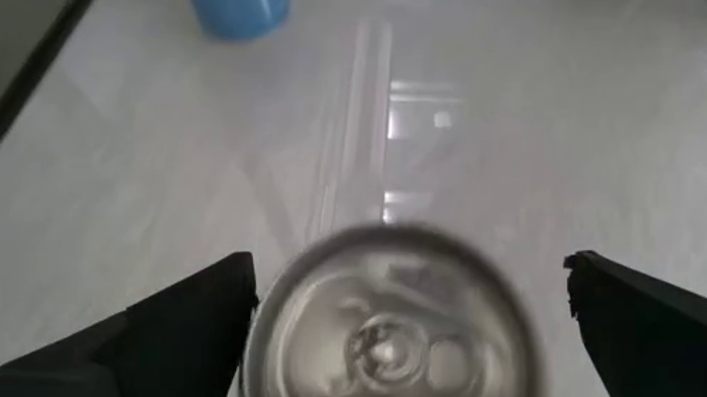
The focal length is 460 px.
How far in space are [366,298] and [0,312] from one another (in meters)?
0.23

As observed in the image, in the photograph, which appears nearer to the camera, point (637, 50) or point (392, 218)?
point (392, 218)

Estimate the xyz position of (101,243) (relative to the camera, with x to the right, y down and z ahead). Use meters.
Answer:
(-0.134, 0.024, 0.248)

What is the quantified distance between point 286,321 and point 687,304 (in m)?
0.07

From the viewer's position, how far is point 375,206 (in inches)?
9.67

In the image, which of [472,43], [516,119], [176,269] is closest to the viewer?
[176,269]

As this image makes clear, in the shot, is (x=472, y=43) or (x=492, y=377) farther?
(x=472, y=43)

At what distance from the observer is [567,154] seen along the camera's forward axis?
0.834 feet

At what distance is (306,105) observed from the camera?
29.0 cm

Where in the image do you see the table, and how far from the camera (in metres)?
(549, 149), 0.257 metres

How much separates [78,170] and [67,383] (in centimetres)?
26.4

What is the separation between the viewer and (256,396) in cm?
7.8

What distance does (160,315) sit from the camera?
0.07 m

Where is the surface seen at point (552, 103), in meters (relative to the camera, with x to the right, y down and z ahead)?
(0.122, -0.058, 0.275)

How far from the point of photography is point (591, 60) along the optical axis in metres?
0.29

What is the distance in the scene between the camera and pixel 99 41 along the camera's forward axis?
1.133ft

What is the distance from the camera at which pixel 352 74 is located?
0.30m

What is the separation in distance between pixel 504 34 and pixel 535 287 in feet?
0.61
